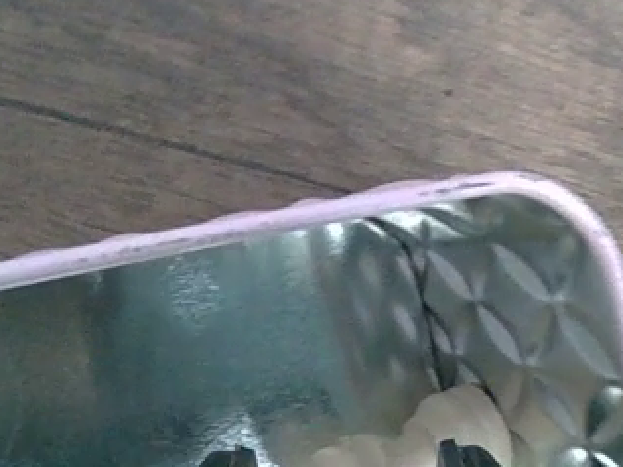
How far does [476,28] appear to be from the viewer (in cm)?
13.2

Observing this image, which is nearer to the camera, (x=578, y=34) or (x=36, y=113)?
(x=36, y=113)

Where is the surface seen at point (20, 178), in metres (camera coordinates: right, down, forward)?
(-0.039, -0.008, 0.106)

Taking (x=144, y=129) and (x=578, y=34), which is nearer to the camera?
(x=144, y=129)

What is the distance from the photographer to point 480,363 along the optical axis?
4.38 inches

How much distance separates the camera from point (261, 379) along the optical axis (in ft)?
0.376

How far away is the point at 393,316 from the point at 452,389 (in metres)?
0.015

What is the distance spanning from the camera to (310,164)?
0.121 meters

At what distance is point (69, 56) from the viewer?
10.9cm

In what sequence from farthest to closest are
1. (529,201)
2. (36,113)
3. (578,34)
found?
(578,34), (36,113), (529,201)

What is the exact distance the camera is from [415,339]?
12.4cm

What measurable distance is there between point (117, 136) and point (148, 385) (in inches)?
1.39

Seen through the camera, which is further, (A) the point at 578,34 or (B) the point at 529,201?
(A) the point at 578,34

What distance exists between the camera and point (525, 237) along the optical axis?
90 mm

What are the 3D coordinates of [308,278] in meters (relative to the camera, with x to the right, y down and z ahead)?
(0.000, 0.007, 0.119)

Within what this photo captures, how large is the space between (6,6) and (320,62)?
46mm

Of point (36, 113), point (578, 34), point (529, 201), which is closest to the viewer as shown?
point (529, 201)

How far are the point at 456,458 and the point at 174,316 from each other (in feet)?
0.149

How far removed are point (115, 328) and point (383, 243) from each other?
0.043 meters

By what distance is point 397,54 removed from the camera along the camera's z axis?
127mm

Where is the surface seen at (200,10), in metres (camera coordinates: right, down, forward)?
(-0.017, -0.034, 0.116)

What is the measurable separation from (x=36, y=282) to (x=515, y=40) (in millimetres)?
89

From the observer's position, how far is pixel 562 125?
13.8 centimetres
